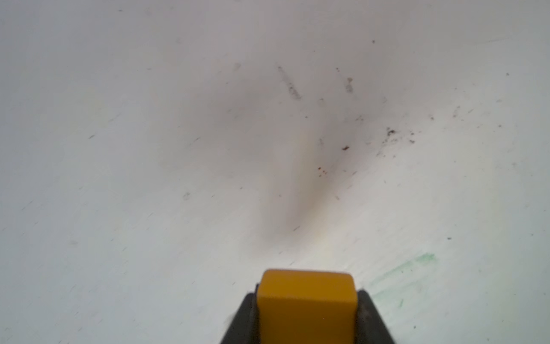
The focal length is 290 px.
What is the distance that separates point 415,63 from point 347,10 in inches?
1.84

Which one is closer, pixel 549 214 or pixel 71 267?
pixel 549 214

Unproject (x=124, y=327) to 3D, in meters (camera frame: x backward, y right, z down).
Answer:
(-0.185, -0.086, 0.083)

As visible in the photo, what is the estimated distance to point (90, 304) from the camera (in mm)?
185

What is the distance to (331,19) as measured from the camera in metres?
0.152

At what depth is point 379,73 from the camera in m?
0.152

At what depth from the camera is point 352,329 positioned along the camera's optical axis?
3.22 inches

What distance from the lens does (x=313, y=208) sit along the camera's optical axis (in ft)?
0.542

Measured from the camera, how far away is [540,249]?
15.3 cm

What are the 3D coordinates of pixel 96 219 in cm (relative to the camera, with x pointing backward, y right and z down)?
(-17.9, -10.2, 2.4)

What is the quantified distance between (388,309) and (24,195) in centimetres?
21.9

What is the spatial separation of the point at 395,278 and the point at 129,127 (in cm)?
17.2

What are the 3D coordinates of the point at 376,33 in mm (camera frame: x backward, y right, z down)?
(-150, 57, -72)

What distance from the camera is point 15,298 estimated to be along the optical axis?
18.9cm

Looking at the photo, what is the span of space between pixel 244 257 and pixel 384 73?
12.5cm

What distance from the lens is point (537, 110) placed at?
0.145 m

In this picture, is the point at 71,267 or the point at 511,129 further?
the point at 71,267

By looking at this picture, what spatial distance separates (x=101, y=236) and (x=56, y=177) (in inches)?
1.60

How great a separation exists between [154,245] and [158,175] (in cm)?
3.8

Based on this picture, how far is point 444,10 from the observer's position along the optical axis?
14.4 centimetres
